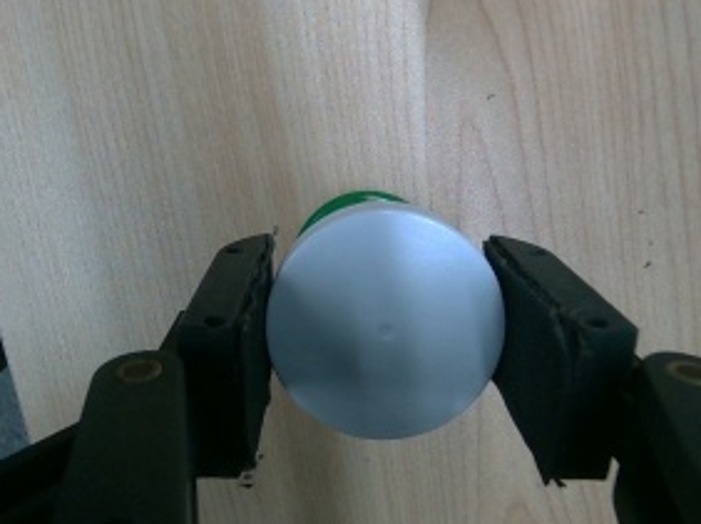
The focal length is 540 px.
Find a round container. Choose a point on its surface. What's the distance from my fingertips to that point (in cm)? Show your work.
Where the fingertips would meet: at (374, 274), depth ≈ 11.2 cm
Round container: at (386, 311), depth ≈ 8.5 cm
Ahead = object depth - fingertip depth = 8.5 - 11.2 = -2.7 cm
Right of the fingertips ≈ 0.0 cm
Down from the fingertips ≈ 0.4 cm
Total distance = sqrt(ahead^2 + right^2 + down^2) = sqrt((-2.7)^2 + 0.0^2 + 0.4^2) = 2.7 cm
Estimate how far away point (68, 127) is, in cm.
13.7
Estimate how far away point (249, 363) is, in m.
0.076
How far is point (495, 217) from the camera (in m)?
0.140
